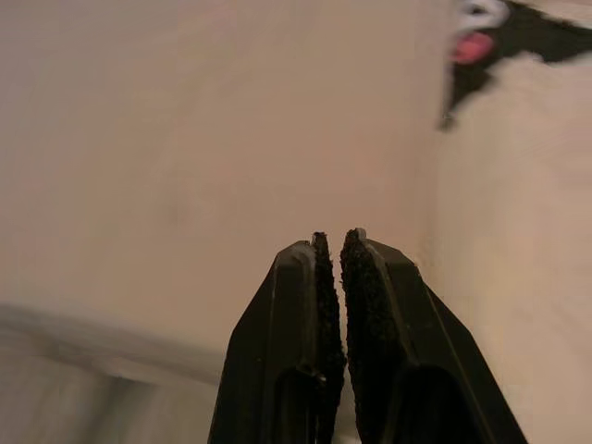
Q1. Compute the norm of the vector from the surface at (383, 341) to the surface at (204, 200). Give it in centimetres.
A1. 24.6

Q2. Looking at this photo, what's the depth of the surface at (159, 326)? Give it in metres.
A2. 0.254

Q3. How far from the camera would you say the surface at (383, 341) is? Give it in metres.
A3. 0.067

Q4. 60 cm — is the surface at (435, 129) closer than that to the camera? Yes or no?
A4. Yes.

